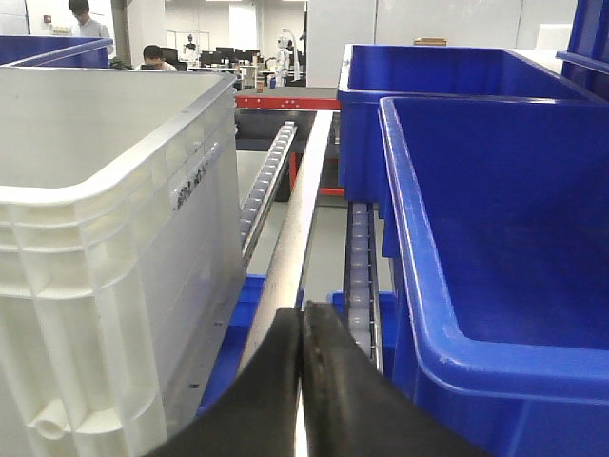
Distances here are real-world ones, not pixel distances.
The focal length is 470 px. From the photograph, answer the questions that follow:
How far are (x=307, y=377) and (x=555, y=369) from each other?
14.0 centimetres

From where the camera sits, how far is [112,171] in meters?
0.226

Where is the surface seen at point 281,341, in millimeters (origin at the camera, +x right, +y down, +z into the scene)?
(-5, 27, 100)

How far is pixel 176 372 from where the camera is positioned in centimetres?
35.7

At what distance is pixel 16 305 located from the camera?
0.216 m

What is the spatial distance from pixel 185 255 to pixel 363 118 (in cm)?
39.3

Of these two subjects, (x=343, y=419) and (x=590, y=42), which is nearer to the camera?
(x=343, y=419)

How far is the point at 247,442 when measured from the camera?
0.211 ft

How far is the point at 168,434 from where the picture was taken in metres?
0.334

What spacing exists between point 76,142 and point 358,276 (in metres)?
0.337

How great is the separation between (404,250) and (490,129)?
1.218 feet

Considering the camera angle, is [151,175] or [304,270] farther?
[304,270]

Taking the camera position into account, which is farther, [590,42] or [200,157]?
[590,42]

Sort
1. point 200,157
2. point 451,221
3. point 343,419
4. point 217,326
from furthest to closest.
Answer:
point 451,221
point 217,326
point 200,157
point 343,419

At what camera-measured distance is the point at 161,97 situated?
44.0cm

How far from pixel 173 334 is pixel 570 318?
1.247ft

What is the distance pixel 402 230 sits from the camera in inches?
12.37

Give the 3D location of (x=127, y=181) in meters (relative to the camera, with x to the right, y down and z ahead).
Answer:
(-0.085, -0.016, 0.229)

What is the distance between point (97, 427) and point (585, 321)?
1.447ft

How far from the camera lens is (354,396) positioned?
76 millimetres

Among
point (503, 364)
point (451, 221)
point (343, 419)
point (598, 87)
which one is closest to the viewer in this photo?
point (343, 419)

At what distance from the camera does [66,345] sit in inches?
9.01

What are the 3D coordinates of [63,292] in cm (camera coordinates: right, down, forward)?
(-10.8, 3.6, 21.5)
